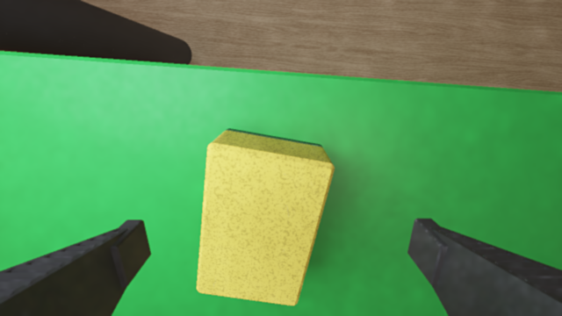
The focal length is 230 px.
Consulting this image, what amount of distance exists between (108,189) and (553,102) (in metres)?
0.304

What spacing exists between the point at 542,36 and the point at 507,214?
97.0 cm

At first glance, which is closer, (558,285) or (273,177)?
(558,285)

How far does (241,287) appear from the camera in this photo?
0.474 feet

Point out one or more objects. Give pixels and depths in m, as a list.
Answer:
- sponge [261,215]: 0.127 m

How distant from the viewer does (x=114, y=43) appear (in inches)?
16.26

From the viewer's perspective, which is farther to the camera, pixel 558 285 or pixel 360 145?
pixel 360 145

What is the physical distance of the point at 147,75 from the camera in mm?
141

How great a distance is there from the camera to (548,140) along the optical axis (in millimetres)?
153

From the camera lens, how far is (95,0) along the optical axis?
2.322ft

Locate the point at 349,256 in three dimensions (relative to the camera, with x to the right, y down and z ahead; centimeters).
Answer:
(5.6, 8.0, 18.6)

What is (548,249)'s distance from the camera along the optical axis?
182 mm

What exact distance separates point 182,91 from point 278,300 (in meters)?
0.147

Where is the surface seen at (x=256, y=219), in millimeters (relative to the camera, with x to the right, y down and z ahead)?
(-13, 34, 128)

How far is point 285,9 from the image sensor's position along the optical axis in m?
0.712

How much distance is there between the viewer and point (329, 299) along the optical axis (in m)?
0.201

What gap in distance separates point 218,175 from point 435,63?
0.900 meters

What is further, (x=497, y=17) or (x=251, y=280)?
(x=497, y=17)
